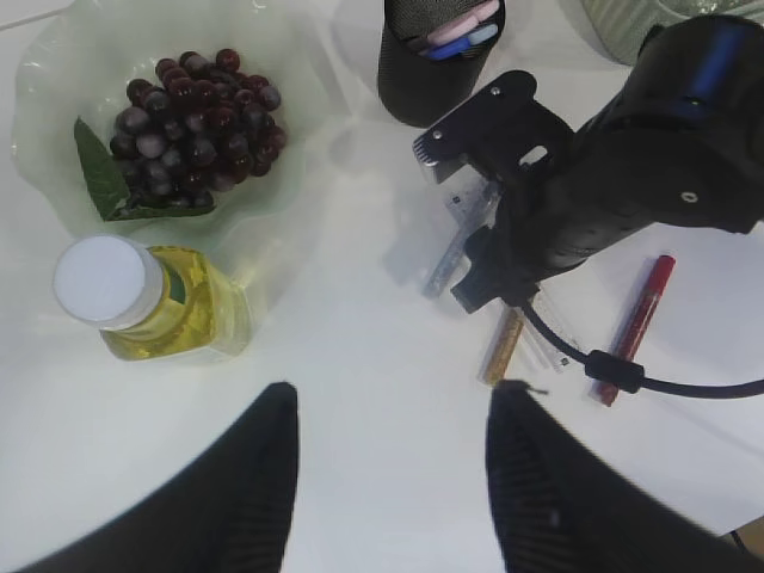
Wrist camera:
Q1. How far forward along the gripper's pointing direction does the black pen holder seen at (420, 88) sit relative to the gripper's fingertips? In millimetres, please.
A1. 350

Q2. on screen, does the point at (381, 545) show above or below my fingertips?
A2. Below.

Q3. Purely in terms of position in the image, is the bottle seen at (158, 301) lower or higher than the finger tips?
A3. Higher.

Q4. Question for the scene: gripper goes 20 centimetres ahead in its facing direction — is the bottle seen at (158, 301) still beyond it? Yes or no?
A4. No.

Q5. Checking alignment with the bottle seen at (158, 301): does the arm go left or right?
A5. left

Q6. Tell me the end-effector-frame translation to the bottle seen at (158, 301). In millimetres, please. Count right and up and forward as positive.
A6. -105, -38, 143

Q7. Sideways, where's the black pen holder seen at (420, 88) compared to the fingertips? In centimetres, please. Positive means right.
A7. 2.3

